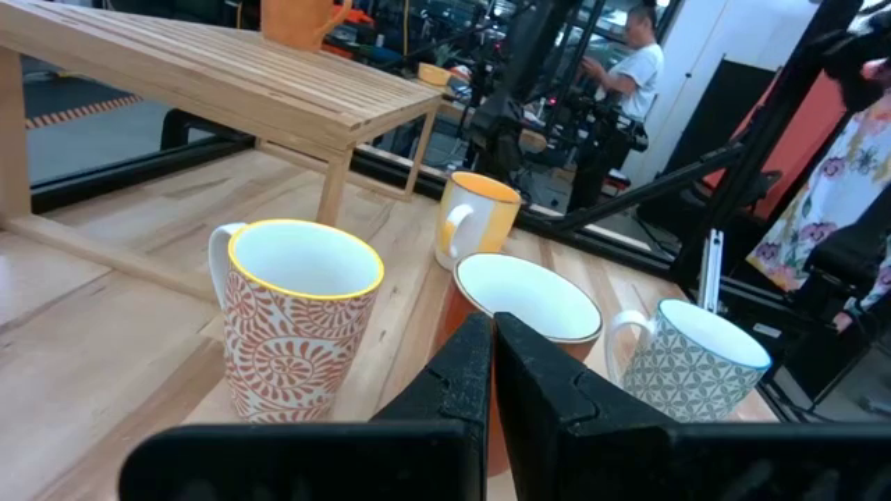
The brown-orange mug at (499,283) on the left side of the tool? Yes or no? no
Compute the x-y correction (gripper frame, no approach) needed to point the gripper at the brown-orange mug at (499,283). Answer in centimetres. 2.1 centimetres to the right, 5.9 centimetres down
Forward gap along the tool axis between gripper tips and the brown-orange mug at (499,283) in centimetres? 16.7 centimetres
